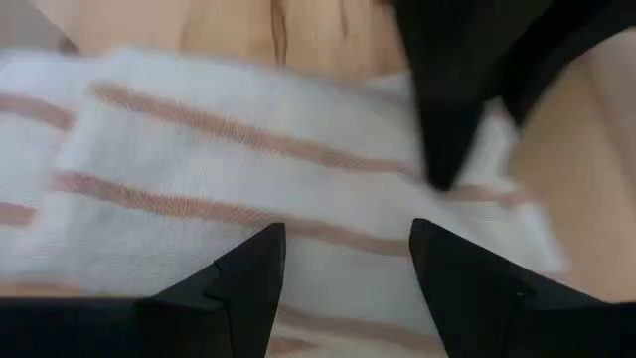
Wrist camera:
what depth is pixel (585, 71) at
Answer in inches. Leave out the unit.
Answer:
6.2
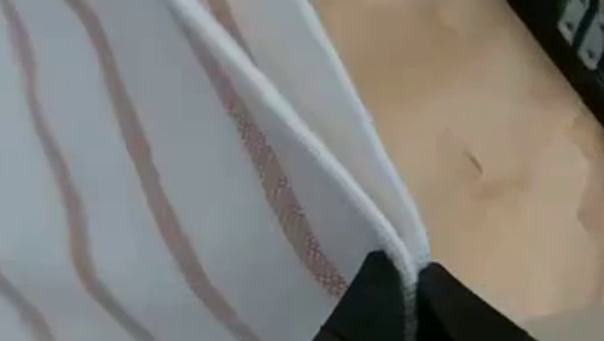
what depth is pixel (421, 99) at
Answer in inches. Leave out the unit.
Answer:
13.8
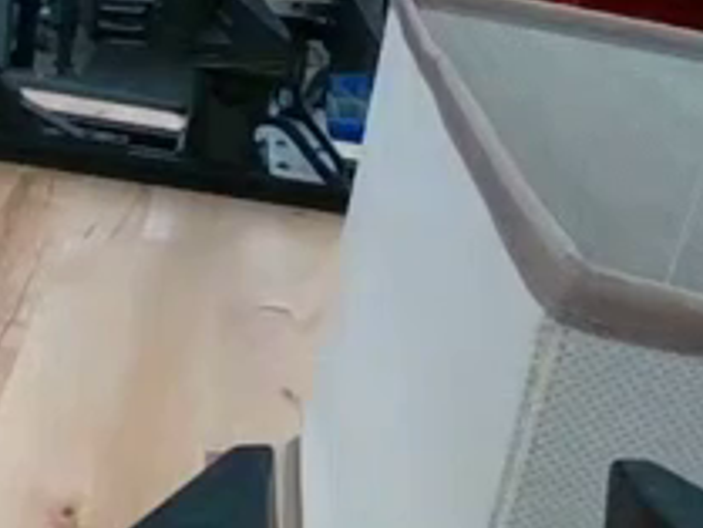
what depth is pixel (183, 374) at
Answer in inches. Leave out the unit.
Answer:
20.4
